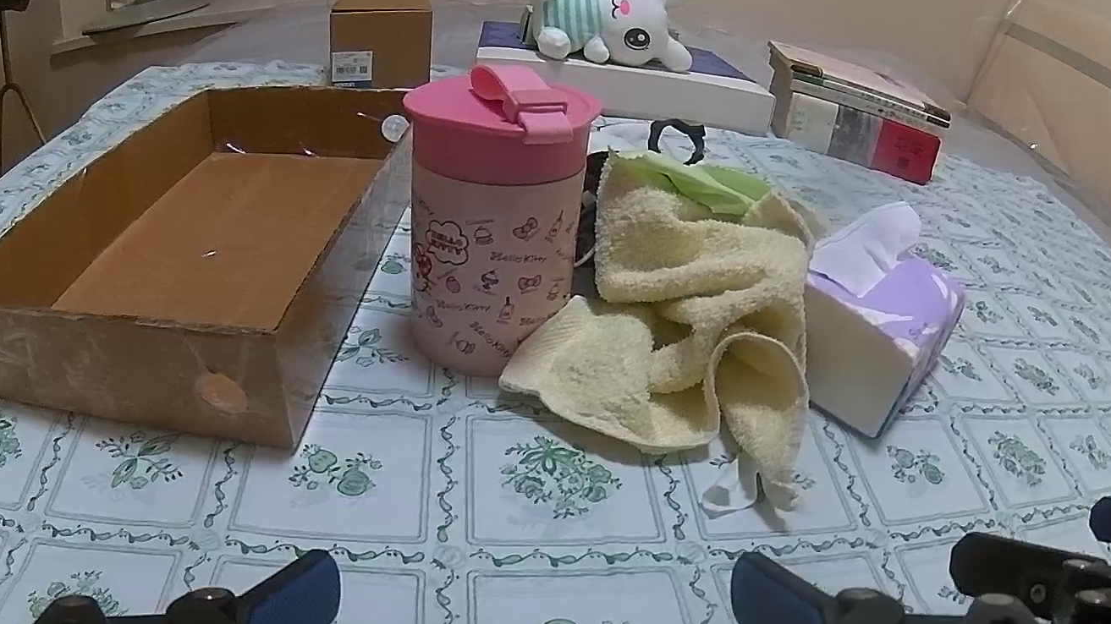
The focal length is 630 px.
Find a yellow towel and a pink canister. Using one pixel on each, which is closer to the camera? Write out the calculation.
Yellow towel: at (691, 363), depth: about 29.2 cm
Pink canister: at (499, 141), depth: about 24.2 cm
Depths: 24.2 < 29.2
Answer: pink canister
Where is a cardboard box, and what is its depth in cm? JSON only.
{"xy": [376, 35], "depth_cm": 62.6}
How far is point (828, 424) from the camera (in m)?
0.32
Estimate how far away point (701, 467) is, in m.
0.29
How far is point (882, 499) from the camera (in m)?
0.28
